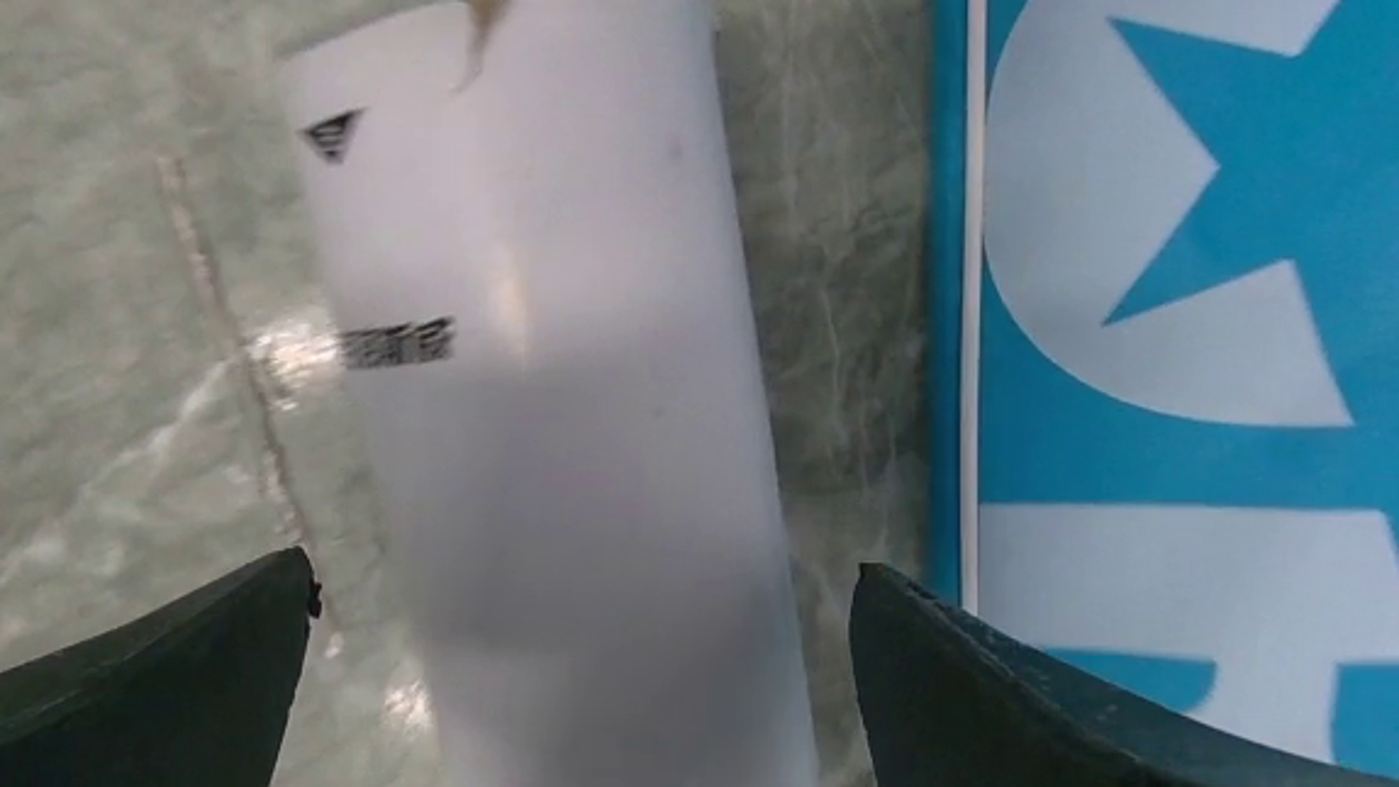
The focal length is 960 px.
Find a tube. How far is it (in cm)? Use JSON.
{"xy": [571, 607], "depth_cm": 13.4}
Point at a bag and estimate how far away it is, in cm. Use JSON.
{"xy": [1180, 242], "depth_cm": 15.8}
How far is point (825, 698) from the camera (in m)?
0.206
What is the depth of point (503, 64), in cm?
11.6
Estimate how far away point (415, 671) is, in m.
0.206
